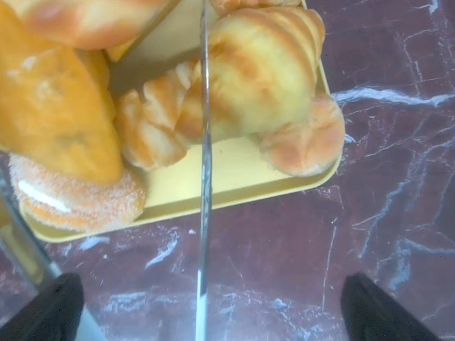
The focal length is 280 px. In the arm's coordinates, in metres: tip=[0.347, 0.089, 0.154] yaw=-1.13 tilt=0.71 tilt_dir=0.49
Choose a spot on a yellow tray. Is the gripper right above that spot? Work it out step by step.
Yellow tray: at (246, 179)
Where the gripper would land: (219, 237)
Offset right in the picture ≈ 0.023 m
Offset up in the picture ≈ 0.044 m
Picture right, in the arm's axes = (cos(yaw), sin(yaw)) = (cos(-1.13), sin(-1.13)) = (0.427, -0.904)
Picture up, in the arm's axes = (-sin(yaw), cos(yaw)) = (0.904, 0.427)
Move = offset right × picture right + offset up × picture up = 0.023 × (0.427, -0.904) + 0.044 × (0.904, 0.427) = (0.050, -0.002) m
Target = tip + move = (0.347, 0.089) + (0.050, -0.002) = (0.397, 0.087) m
Distance to move = √(0.050² + (-0.002)²) = 0.050 m
Lined up (within 0.02 m)? 0.050 ≥ 0.02, so no
